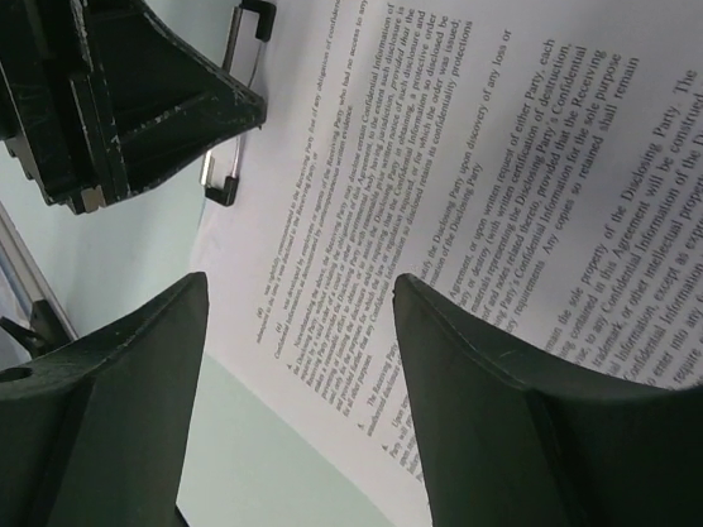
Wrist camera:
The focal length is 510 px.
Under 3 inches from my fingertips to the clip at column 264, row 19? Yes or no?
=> no
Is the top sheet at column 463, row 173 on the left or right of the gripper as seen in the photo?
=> right
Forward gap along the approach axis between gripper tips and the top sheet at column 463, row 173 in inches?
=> 1.5
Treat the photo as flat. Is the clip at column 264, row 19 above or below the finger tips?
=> above
